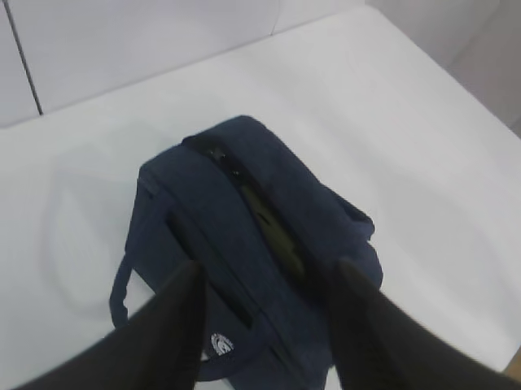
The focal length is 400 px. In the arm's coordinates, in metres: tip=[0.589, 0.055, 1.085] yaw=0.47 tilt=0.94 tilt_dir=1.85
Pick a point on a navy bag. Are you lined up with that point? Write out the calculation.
Navy bag: at (229, 201)
Where the gripper would land if lowered vertically: (175, 387)
Offset right in the image ~ 0.011 m
Offset up in the image ~ 0.114 m
Image right, in the arm's axes = (cos(yaw), sin(yaw)) = (cos(0.47), sin(0.47)) = (0.892, 0.453)
Image up, in the arm's axes = (-sin(yaw), cos(yaw)) = (-0.453, 0.892)
Move = offset right * image right + offset up * image up = 0.011 * (0.892, 0.453) + 0.114 * (-0.453, 0.892) = (-0.042, 0.107) m
Goal = tip + move = (0.589, 0.055) + (-0.042, 0.107) = (0.547, 0.162) m
Distance to move = sqrt((-0.042)**2 + 0.107**2) = 0.115 m
Lined up (within 0.02 m)? 0.115 >= 0.02, so no
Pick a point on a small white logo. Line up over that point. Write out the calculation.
Small white logo: at (223, 345)
Where the gripper would land if lowered vertically: (175, 387)
Offset right in the image ~ 0.029 m
Offset up in the image ~ 0.026 m
Image right, in the arm's axes = (cos(yaw), sin(yaw)) = (cos(0.47), sin(0.47)) = (0.892, 0.453)
Image up, in the arm's axes = (-sin(yaw), cos(yaw)) = (-0.453, 0.892)
Move = offset right * image right + offset up * image up = 0.029 * (0.892, 0.453) + 0.026 * (-0.453, 0.892) = (0.014, 0.036) m
Goal = tip + move = (0.589, 0.055) + (0.014, 0.036) = (0.603, 0.091) m
Distance to move = sqrt(0.014**2 + 0.036**2) = 0.039 m
Lined up before moving (within 0.02 m)? 0.039 >= 0.02, so no
